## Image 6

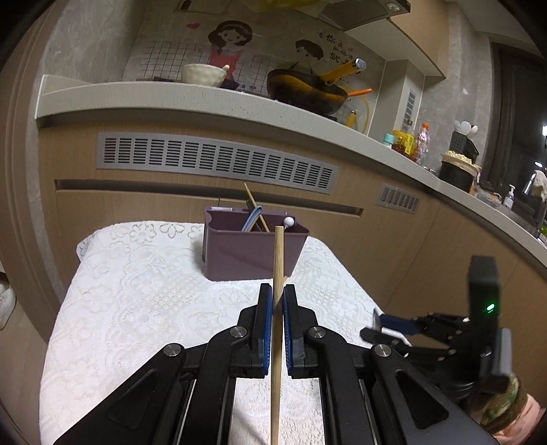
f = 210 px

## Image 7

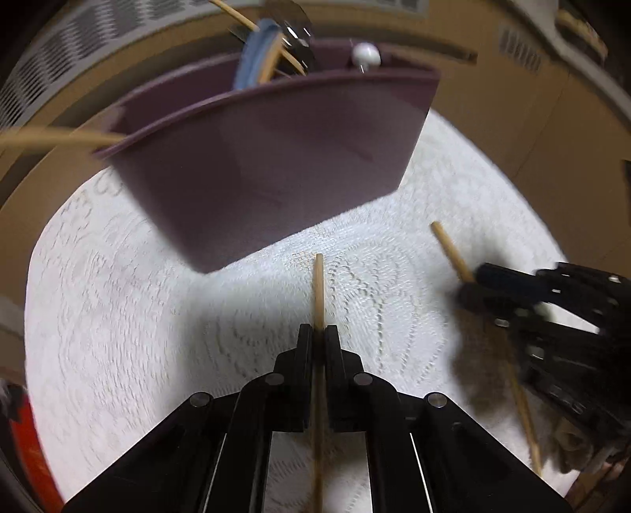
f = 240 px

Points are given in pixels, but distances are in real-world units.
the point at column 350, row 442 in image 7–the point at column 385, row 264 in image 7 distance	4 in
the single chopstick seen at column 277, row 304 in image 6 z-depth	5 in
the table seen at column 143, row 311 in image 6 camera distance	10 in
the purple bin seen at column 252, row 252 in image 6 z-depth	14 in
